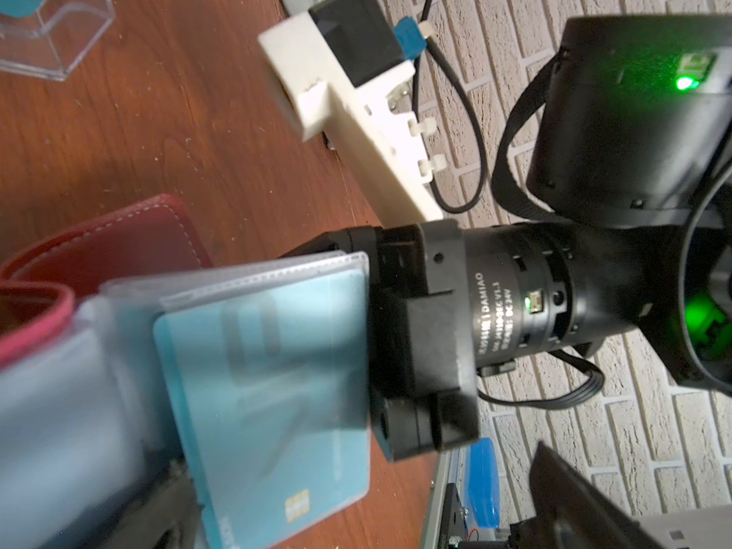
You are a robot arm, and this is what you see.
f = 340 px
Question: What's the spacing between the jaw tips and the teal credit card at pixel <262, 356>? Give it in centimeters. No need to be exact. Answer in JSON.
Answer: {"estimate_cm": 4}

